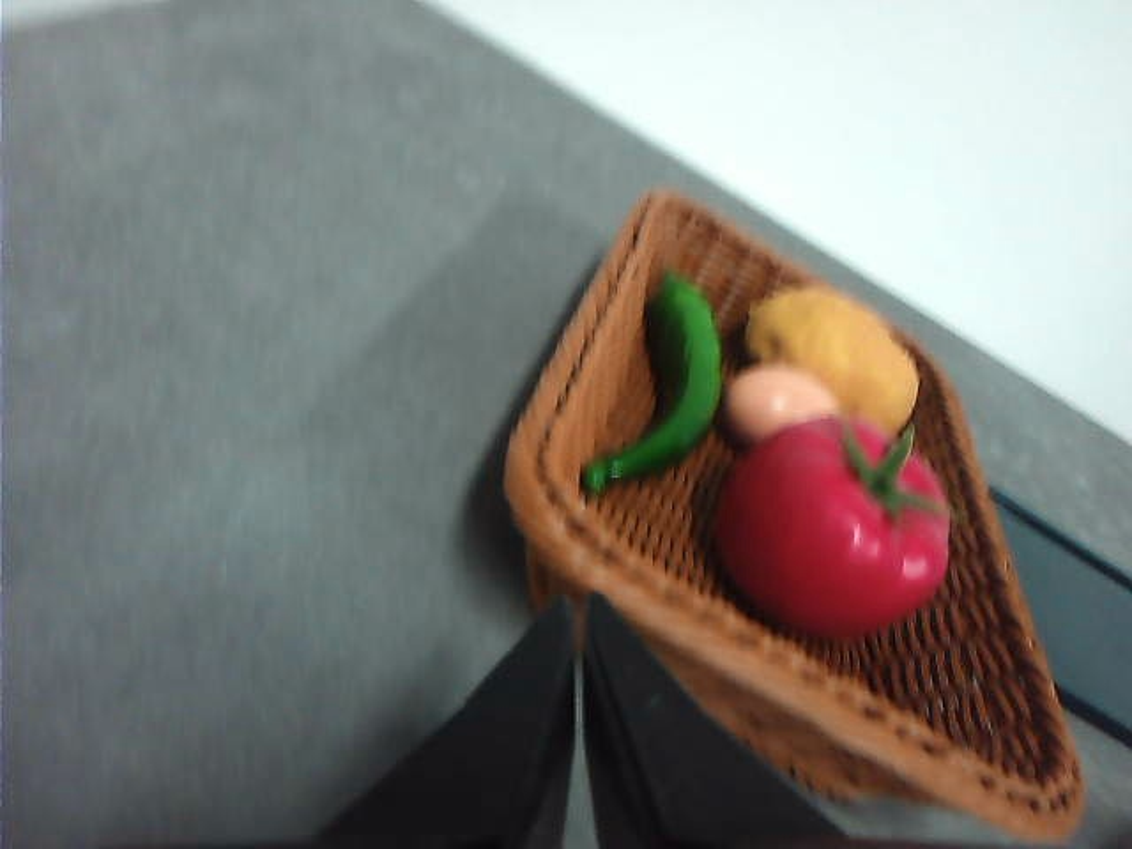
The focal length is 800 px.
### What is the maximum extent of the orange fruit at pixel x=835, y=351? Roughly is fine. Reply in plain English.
From one end to the other, the orange fruit at pixel x=835, y=351 is roughly 91 mm.

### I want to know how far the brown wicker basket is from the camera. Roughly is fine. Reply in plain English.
From where the picture was taken, the brown wicker basket is about 211 mm away.

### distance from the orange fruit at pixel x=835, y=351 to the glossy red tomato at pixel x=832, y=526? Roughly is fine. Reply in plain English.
In the real scene, the orange fruit at pixel x=835, y=351 and the glossy red tomato are separated by 147 mm, point to point.

